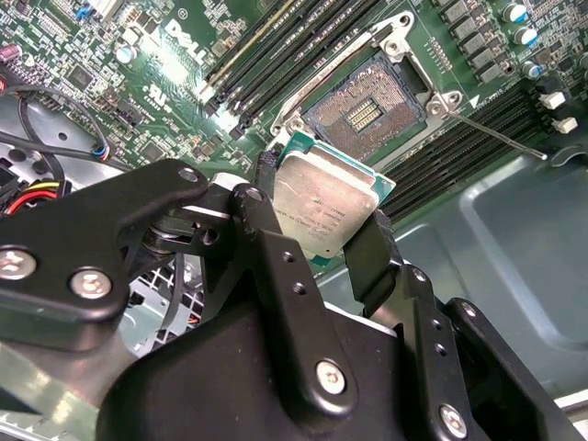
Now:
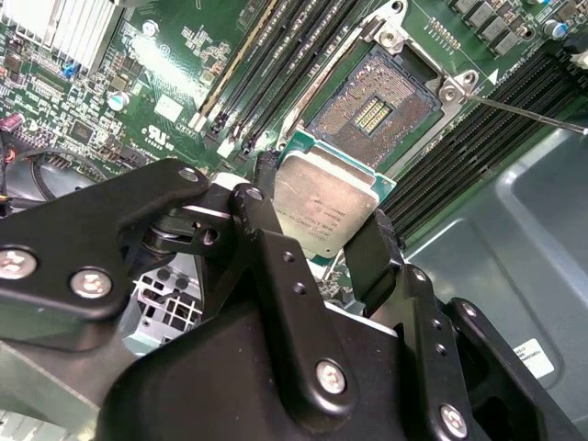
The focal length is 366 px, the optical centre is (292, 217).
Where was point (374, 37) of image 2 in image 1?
[380, 43]
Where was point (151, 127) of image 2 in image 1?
[153, 86]
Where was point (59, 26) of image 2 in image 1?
out of view
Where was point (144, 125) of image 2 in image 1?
[147, 83]
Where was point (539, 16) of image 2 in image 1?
[520, 56]
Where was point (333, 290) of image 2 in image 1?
hidden
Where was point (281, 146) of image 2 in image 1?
[276, 129]
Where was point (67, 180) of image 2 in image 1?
[52, 124]
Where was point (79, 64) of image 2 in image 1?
[93, 9]
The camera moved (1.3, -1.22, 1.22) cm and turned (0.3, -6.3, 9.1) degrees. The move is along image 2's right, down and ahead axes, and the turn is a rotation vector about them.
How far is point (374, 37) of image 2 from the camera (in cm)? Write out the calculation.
Match in image 1: (380, 43)
Lens distortion: small
Corrected for the turn = (380, 43) rotated by (-0.3, 6.3, -9.1) degrees = (394, 25)
Parallax in x = 394 - 374 = 20 px
Pixels from centre = 394 - 292 = 102 px
Depth = (focal length * move right - pixels from centre * move ahead) / parallax = (366 * 1.3 - 102 * 1.22) / 20 = (475.8 - 124.44) / 20 = 351.36 / 20 = 17.6 cm
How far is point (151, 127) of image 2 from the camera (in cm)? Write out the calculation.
Match in image 1: (153, 86)
Lens distortion: small
Corrected for the turn = (153, 86) rotated by (-0.3, 6.3, -9.1) degrees = (180, 113)
Parallax in x = 180 - 151 = 29 px
Pixels from centre = 180 - 292 = -112 px
Depth = (focal length * move right - pixels from centre * move ahead) / parallax = (366 * 1.3 - (-112) * 1.22) / 29 = (475.8 - (-136.64)) / 29 = 612.44 / 29 = 21.1 cm
